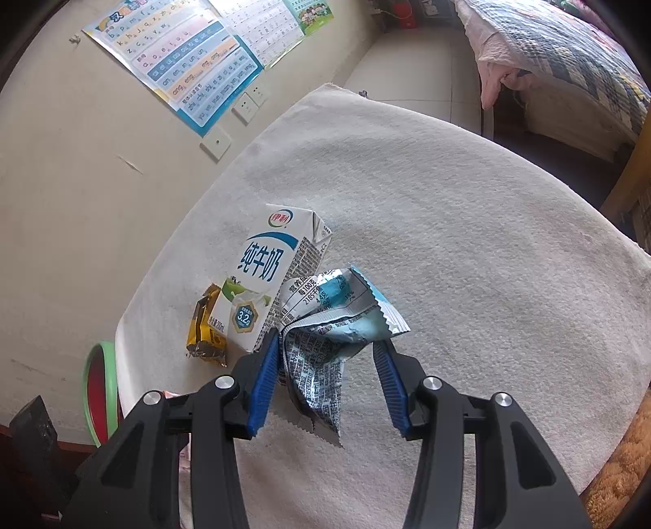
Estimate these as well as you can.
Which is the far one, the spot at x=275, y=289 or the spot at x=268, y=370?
The spot at x=275, y=289
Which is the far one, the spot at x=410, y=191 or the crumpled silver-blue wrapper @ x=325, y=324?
The spot at x=410, y=191
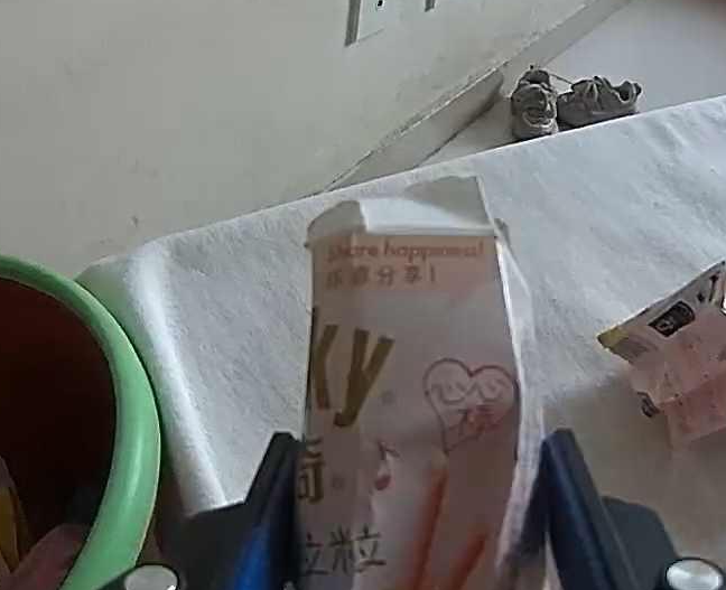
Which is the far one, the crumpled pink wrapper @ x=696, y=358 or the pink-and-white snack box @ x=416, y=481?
The crumpled pink wrapper
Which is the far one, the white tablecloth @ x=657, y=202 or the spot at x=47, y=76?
The spot at x=47, y=76
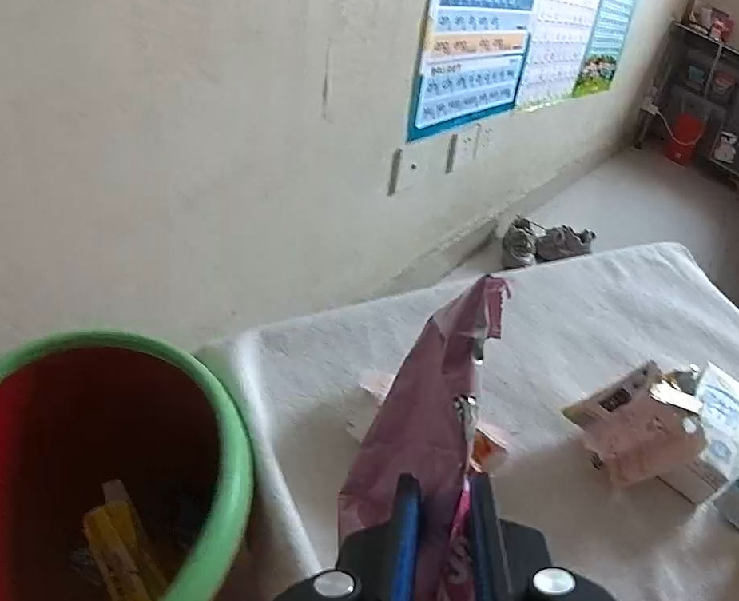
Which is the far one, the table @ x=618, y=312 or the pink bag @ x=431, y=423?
The table
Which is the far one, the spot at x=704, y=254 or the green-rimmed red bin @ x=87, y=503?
The spot at x=704, y=254
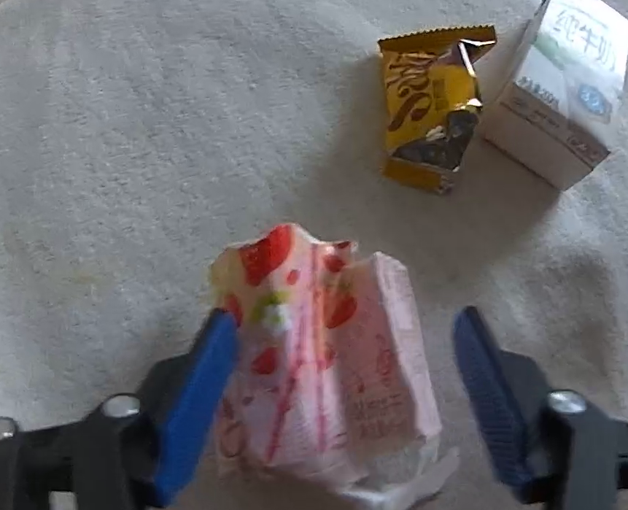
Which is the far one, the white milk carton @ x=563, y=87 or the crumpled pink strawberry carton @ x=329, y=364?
The white milk carton
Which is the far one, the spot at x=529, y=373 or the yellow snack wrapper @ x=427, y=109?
The yellow snack wrapper @ x=427, y=109
